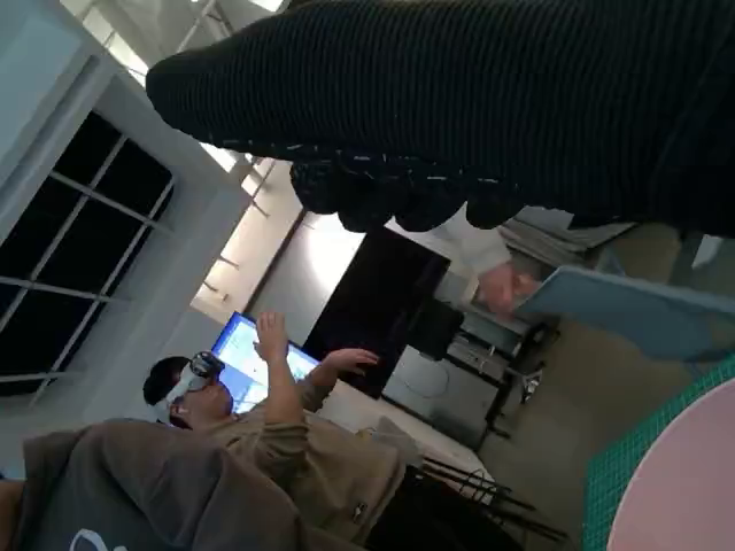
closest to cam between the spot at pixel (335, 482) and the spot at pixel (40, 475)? The closer one is the spot at pixel (40, 475).
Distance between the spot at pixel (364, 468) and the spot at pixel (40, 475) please roughly 61.9cm
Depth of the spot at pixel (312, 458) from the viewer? Close to 94.9cm.
